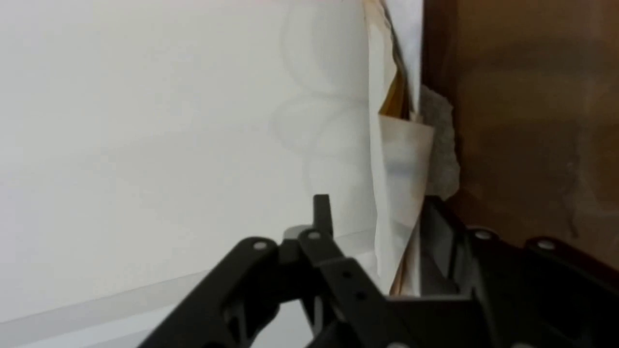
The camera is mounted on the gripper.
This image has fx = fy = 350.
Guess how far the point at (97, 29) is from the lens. 31.6 centimetres
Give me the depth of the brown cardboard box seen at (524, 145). 15.4 centimetres
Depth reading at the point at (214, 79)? 34.1 centimetres
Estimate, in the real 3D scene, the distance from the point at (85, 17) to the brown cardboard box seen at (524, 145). 35.4 centimetres
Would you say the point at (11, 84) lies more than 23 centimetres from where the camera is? yep
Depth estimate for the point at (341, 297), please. 8.6 centimetres
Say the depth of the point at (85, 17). 31.2 centimetres
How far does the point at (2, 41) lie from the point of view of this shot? 30.4 centimetres
